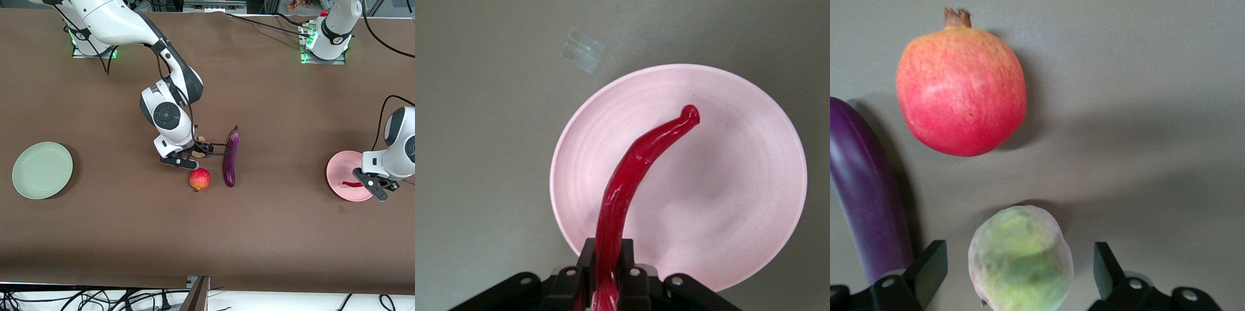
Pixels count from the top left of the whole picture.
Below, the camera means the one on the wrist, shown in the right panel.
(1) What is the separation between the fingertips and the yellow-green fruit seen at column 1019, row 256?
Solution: approximately 9 mm
